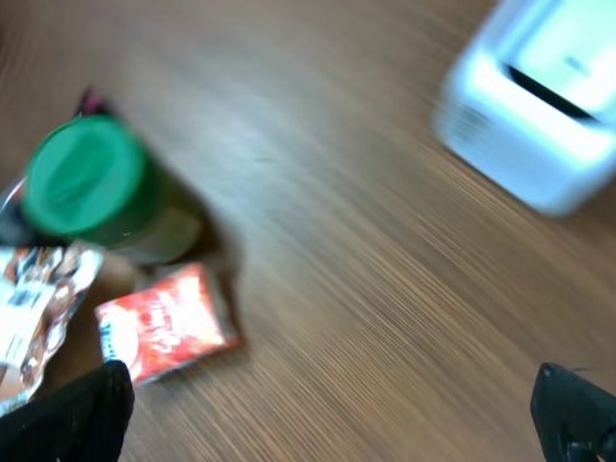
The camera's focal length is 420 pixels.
Determine whether the small red packet is within 8 centimeters of the end-effector fingertips. Reply YES or NO. -> NO
